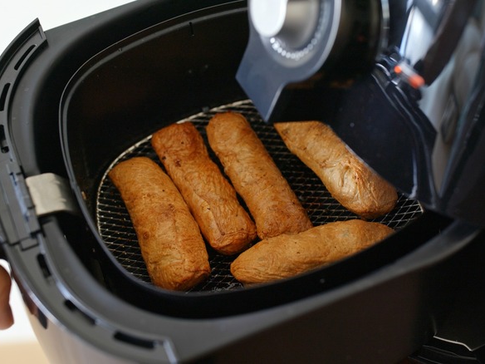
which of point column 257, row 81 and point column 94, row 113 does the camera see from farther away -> point column 94, row 113
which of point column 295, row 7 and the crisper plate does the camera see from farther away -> the crisper plate
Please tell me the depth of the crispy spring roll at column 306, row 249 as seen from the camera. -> about 63.4 cm
